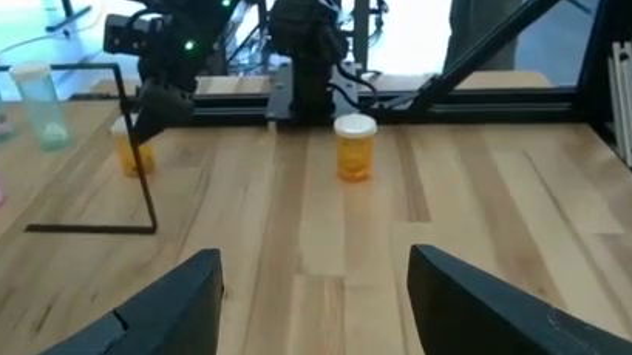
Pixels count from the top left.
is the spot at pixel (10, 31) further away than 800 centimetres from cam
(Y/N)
N
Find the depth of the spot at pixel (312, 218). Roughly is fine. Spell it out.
Fifty-two centimetres
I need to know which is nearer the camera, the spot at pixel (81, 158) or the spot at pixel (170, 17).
The spot at pixel (81, 158)
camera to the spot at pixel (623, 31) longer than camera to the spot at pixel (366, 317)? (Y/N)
Y
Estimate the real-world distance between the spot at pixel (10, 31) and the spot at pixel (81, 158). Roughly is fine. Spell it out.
Four hundred twenty-two centimetres
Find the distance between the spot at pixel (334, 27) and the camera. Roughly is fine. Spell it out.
Sixty-five centimetres
